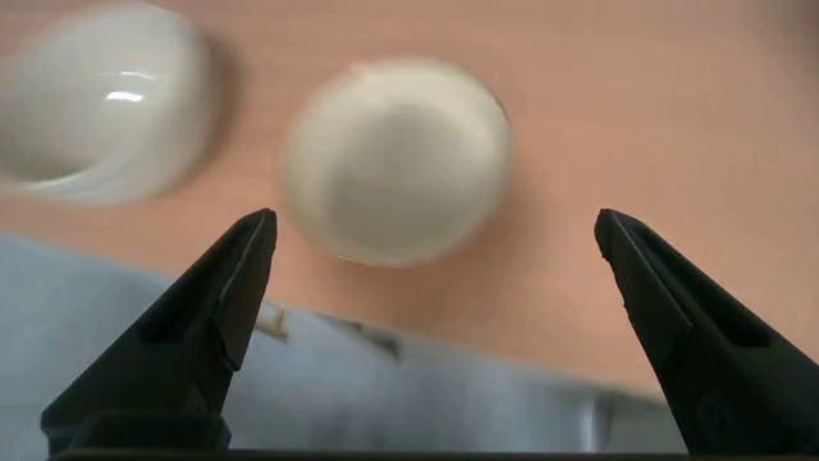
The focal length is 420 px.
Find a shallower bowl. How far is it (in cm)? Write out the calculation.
Pixel: (398, 161)
Edge pixels: (282, 162), (513, 162)
Apparent span = 513 - 282 = 231 px
Physical span ~ 14.3 cm
Distance from the camera = focal length * physical span / apparent span = 420 * 14.3 / 231 = 26.0 cm
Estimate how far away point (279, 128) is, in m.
0.30
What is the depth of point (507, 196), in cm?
24.9
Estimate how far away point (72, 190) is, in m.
0.22
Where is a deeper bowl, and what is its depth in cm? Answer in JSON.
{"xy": [95, 104], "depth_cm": 31.0}
